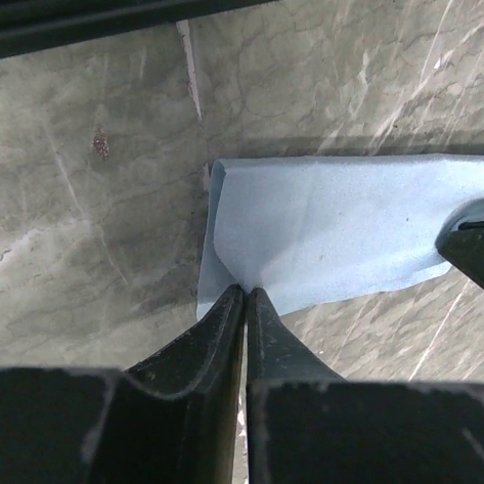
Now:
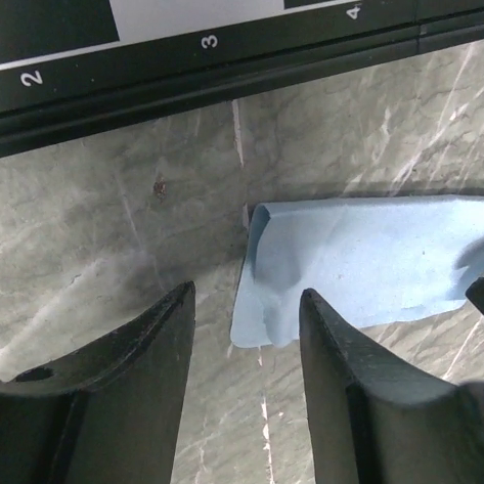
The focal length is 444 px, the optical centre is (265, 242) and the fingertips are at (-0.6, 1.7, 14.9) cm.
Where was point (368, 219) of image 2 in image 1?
[347, 181]
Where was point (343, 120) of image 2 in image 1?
[316, 64]
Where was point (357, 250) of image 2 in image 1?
[335, 216]
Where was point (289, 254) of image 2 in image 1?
[256, 223]
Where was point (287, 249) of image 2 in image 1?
[254, 218]
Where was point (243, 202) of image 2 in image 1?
[202, 161]
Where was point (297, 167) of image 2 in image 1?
[264, 120]
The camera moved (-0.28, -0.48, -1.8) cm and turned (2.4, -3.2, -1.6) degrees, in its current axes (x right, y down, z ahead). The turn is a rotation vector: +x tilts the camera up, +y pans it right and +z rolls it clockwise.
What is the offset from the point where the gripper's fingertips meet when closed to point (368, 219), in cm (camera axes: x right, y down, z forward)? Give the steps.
In image 1: (347, 181)
Lens distortion: small
Without the rotation = (347, 181) rotated by (-2.4, 3.2, 1.6) degrees = (374, 202)
Parallax in y = 202 - 219 = -17 px
Pixels from centre = 202 - 242 = -40 px
Depth = (focal length * move down - pixels from centre * move ahead) / parallax = (444 * (-0.48) - (-40) * (-1.8)) / (-17) = (-213.12 - 72) / (-17) = -285.12 / (-17) = 16.8 cm
Right of the camera = (x - centre x) * depth / focal length = (368 - 265) * 16.8 / 444 = 3.9 cm
Down from the camera = (y - centre y) * depth / focal length = (219 - 242) * 16.8 / 444 = -0.9 cm
From the fingertips = (right, down, depth) - fingertips = (3.9, -0.9, 16.8) - (-0.6, 1.7, 14.9) = (4.5, -2.6, 1.9) cm
Would the fingertips close on that exact spot? no
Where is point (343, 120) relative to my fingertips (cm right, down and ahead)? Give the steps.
In image 1: (316, 64)
Lens distortion: small
Without the rotation = (316, 64) rotated by (-2.4, 3.2, 1.6) degrees = (345, 86)
Parallax in y = 86 - 120 = -34 px
Pixels from centre = 86 - 242 = -156 px
Depth = (focal length * move down - pixels from centre * move ahead) / parallax = (444 * (-0.48) - (-156) * (-1.8)) / (-34) = (-213.12 - 280.8) / (-34) = -493.92 / (-34) = 14.5 cm
Right of the camera = (x - centre x) * depth / focal length = (343 - 265) * 14.5 / 444 = 2.5 cm
Down from the camera = (y - centre y) * depth / focal length = (120 - 242) * 14.5 / 444 = -4.0 cm
From the fingertips = (right, down, depth) - fingertips = (2.5, -4.0, 14.5) - (-0.6, 1.7, 14.9) = (3.1, -5.7, -0.4) cm
Would the fingertips close on that exact spot? no
